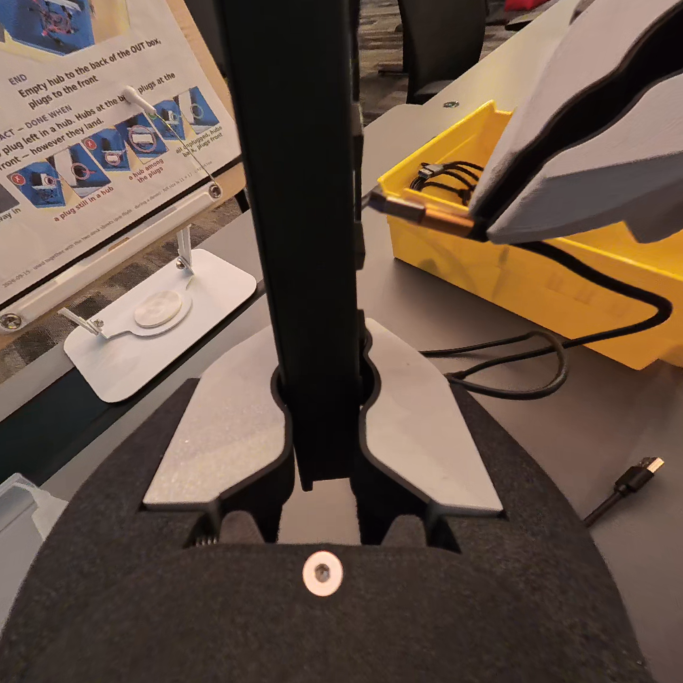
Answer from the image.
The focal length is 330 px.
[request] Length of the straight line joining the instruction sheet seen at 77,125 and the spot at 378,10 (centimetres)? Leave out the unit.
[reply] 616.2
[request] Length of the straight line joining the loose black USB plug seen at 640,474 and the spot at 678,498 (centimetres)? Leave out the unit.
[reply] 3.1
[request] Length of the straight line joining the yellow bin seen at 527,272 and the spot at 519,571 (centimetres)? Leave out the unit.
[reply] 28.5
